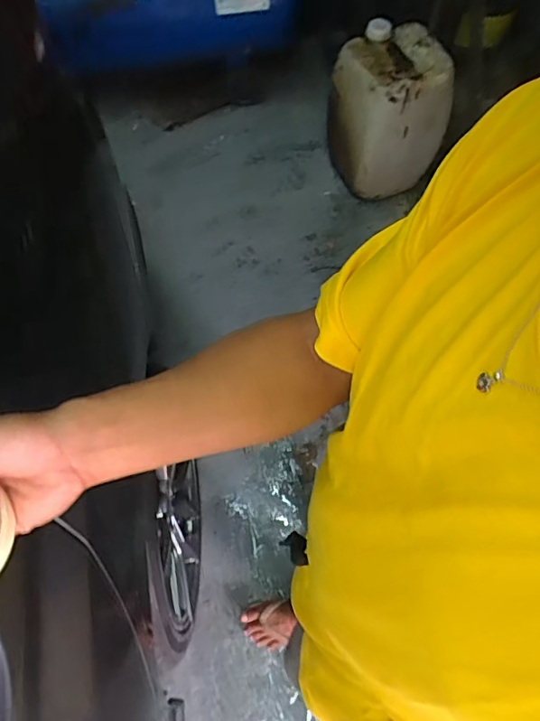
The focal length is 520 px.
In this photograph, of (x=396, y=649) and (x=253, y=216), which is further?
(x=253, y=216)

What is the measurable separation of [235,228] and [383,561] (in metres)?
1.59

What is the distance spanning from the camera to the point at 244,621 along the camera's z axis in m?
1.21

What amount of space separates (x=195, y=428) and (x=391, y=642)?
20.1cm

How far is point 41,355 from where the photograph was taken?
1803mm

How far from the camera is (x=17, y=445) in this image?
350 millimetres

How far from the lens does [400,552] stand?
30.1cm

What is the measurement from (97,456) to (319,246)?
1458 mm

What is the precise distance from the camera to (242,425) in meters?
0.42

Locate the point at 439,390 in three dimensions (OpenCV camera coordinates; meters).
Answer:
(0.089, 0.016, 0.271)

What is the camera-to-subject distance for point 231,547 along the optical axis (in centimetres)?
132.1

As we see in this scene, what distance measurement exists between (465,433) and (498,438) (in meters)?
0.02

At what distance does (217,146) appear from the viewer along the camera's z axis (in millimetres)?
1990

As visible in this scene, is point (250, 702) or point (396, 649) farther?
point (250, 702)

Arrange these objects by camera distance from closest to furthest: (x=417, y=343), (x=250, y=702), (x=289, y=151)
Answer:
1. (x=417, y=343)
2. (x=250, y=702)
3. (x=289, y=151)

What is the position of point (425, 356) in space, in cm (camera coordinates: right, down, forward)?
(8.6, -0.2, 28.6)

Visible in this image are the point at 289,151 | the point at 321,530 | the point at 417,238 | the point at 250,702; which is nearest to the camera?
the point at 417,238

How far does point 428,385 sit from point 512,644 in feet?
0.41

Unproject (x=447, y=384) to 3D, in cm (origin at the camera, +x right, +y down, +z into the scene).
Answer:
(9.1, 1.2, 26.7)

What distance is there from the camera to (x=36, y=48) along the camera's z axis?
1.24 meters

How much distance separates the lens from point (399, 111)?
1.49m

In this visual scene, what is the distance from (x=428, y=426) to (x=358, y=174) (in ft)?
5.08

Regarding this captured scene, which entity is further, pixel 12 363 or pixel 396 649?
pixel 12 363
